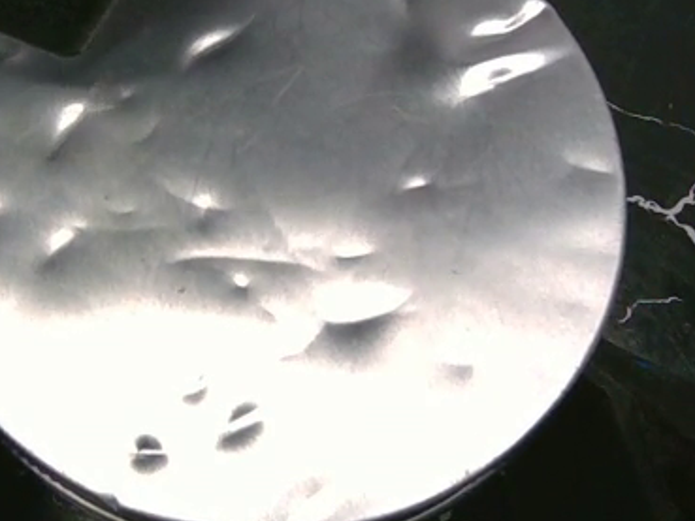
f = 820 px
(1) Farther one, the surface at (671, 119) or the surface at (275, 181)?
Solution: The surface at (671, 119), by depth.
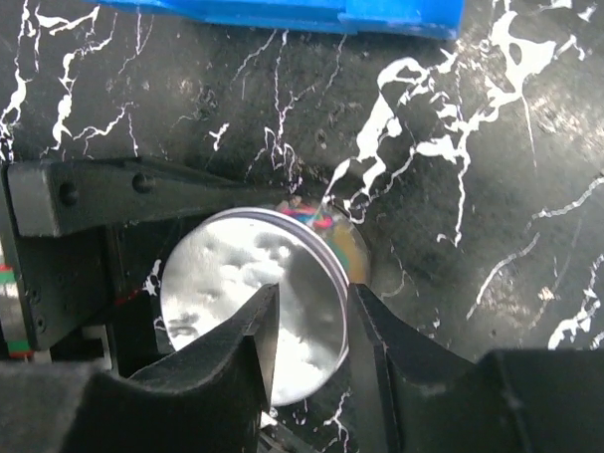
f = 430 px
(2) Farther one, the surface at (336, 276) or the surface at (351, 222)?
Solution: The surface at (351, 222), by depth.
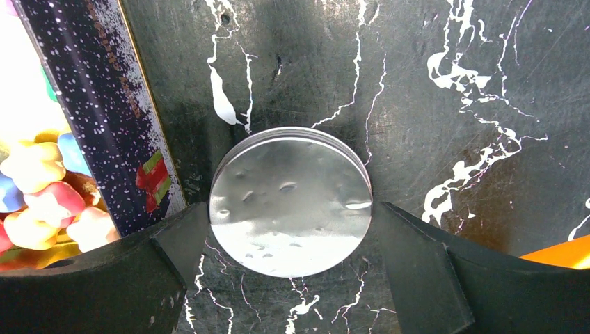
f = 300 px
(3) Farther one, the surface at (319, 62) or the surface at (408, 307)?
Solution: The surface at (319, 62), by depth.
